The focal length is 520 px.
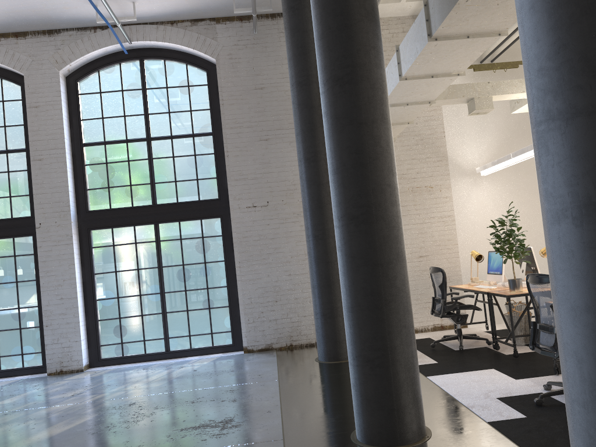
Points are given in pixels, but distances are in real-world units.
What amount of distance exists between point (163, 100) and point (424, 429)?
678cm

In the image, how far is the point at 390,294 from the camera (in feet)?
12.3

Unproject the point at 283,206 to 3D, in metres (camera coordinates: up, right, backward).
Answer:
(0.39, -0.23, -8.28)

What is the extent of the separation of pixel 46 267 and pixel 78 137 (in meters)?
2.15

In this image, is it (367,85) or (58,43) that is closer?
(367,85)

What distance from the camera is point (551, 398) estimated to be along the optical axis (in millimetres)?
4393

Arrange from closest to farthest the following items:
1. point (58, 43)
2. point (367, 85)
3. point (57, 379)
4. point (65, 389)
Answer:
point (367, 85) → point (65, 389) → point (57, 379) → point (58, 43)

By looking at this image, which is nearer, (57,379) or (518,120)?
(57,379)

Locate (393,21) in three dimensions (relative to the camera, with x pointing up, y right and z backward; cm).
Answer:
(347, 158, -855)

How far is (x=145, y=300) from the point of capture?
8.39 meters

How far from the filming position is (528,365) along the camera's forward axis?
5.57 m

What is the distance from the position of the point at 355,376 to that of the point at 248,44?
6.25 meters

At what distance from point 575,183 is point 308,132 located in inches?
243

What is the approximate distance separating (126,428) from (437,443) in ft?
9.36

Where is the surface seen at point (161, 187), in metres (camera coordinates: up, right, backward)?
(0.73, -2.25, -8.51)

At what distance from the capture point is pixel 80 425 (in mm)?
5072

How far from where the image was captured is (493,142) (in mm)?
8532

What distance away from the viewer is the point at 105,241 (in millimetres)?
8403

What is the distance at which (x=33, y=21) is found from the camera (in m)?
7.90

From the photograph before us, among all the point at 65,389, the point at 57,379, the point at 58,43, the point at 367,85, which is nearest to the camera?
the point at 367,85

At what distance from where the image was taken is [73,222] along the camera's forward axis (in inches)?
322

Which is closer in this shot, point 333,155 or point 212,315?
point 333,155

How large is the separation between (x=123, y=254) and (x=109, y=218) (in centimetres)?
63
